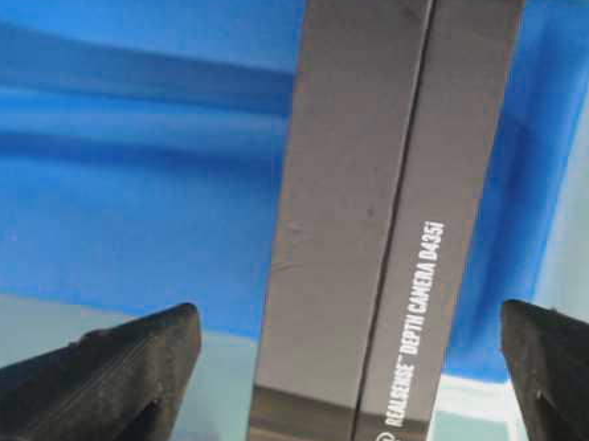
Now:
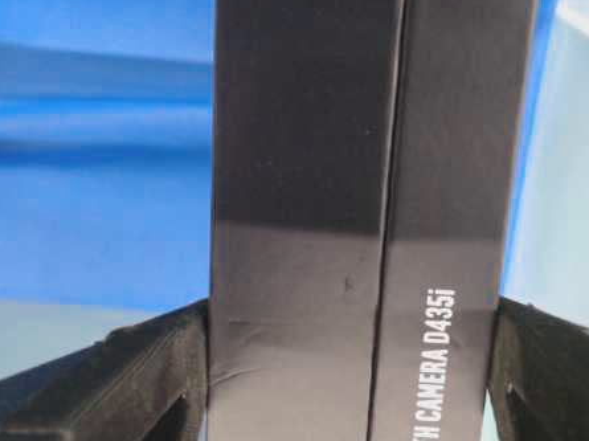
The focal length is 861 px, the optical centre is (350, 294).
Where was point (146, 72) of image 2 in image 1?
[174, 72]
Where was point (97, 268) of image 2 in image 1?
[107, 267]
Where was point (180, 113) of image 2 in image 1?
[205, 116]
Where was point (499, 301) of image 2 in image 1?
moved
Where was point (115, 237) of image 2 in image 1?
[128, 238]
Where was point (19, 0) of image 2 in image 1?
out of view
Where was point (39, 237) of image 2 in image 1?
[51, 231]
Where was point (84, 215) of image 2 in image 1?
[98, 212]
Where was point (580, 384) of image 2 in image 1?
on the gripper
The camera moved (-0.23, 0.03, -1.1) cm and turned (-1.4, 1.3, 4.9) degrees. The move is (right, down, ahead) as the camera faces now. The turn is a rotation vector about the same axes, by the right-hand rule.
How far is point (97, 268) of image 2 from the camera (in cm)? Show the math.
In image 1: (107, 267)
Lens distortion: small
Corrected for the turn = (107, 267) rotated by (1.4, -1.3, -4.9) degrees = (83, 268)
Disparity in x = 83 - 97 = -14 px
Pixels from centre = 83 - 350 = -267 px
Depth = (focal length * move right - pixels from centre * move ahead) / disparity = (861 * (-0.23) - (-267) * (-1.1)) / (-14) = (-198.03 - 293.7) / (-14) = -491.73 / (-14) = 35.1 cm
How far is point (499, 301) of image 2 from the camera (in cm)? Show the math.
In image 1: it moved, so can't triangulate
Depth by eye ~ 15.3 cm
